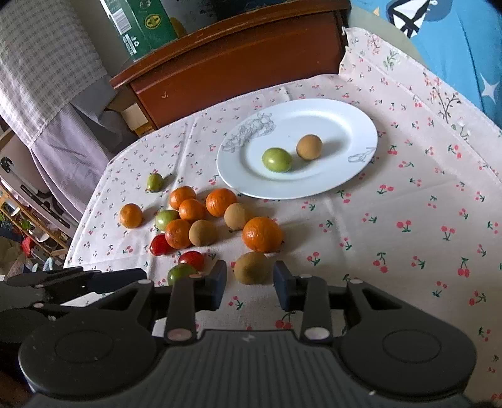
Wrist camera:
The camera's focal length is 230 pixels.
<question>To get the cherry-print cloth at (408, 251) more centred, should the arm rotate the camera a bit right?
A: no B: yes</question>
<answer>B</answer>
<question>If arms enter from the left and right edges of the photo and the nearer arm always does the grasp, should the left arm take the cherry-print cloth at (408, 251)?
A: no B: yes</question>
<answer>A</answer>
